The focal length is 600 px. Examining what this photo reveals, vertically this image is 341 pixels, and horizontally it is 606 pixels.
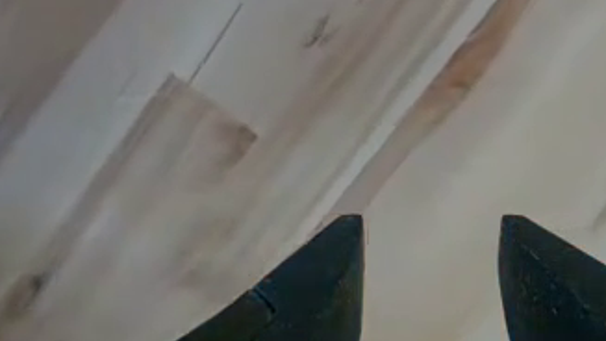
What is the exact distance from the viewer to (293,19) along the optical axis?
247 mm

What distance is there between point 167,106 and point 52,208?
65mm

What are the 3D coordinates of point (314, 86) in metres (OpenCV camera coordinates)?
(0.005, -0.036, 0.254)

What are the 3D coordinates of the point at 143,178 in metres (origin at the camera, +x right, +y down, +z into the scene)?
(-0.066, 0.003, 0.264)

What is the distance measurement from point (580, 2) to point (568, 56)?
0.078 feet

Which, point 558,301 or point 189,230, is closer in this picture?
point 558,301

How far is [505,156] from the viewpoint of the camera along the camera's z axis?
0.859 feet

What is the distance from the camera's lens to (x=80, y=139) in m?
0.259

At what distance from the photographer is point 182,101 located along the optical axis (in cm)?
25.6

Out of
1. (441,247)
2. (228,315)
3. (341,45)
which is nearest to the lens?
(228,315)

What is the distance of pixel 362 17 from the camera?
0.810 feet

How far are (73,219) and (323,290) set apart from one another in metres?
0.216

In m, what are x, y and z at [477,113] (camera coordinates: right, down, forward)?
(0.077, -0.025, 0.257)

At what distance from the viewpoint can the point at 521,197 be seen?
26.7cm

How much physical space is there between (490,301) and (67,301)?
0.189 metres

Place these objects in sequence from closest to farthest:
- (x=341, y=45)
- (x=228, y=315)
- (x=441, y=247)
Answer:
(x=228, y=315) < (x=341, y=45) < (x=441, y=247)

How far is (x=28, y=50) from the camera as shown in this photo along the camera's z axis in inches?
9.87

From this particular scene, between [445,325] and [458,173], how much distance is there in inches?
2.93

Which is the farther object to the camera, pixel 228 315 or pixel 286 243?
pixel 286 243

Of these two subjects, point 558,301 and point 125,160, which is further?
point 125,160

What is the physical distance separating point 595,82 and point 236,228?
0.567 ft

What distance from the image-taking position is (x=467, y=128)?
0.259 m

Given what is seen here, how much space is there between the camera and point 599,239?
0.272 metres
